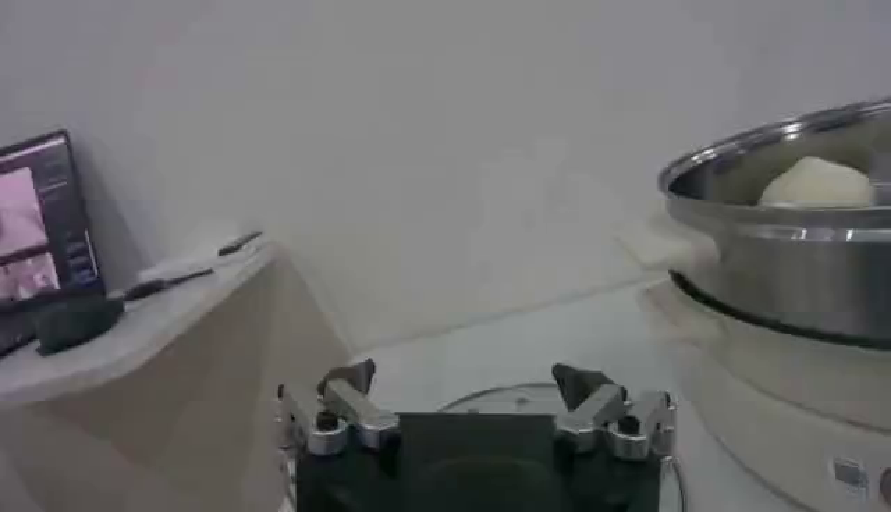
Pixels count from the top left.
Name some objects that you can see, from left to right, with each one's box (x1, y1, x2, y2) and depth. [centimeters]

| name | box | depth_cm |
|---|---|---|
| black laptop | [0, 131, 104, 356] | 66.8 |
| black computer mouse | [35, 296, 124, 355] | 47.2 |
| white electric steamer pot | [620, 102, 891, 512] | 26.6 |
| white steamed bun | [759, 156, 874, 207] | 35.6 |

